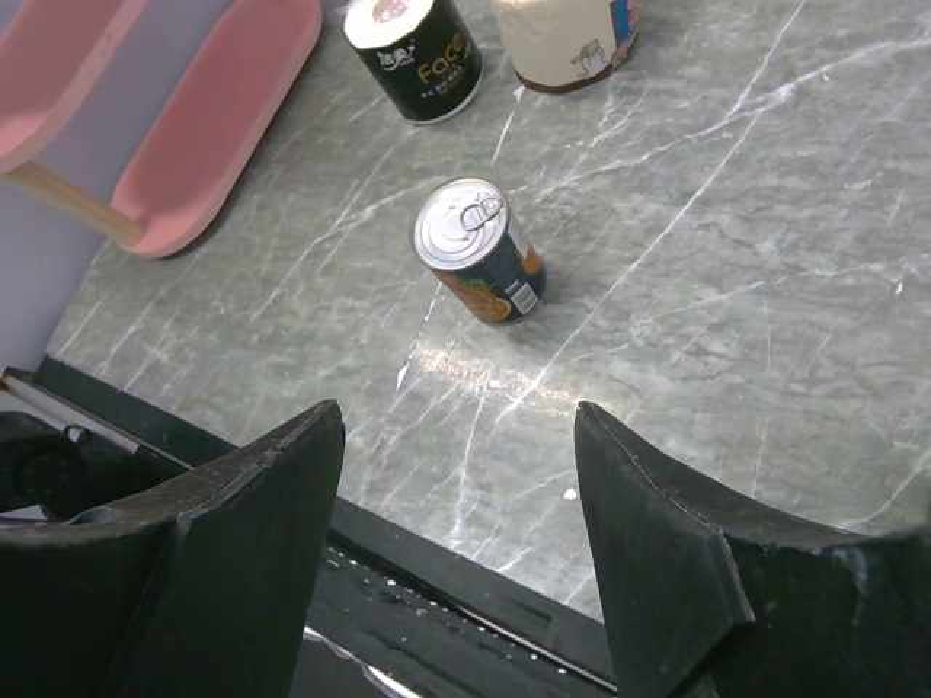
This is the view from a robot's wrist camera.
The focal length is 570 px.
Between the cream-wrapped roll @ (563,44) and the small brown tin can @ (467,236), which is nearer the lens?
small brown tin can
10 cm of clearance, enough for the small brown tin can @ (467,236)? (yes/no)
Yes.
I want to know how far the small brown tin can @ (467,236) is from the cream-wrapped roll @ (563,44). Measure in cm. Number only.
21.6
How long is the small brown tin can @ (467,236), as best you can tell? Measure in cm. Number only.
12.2
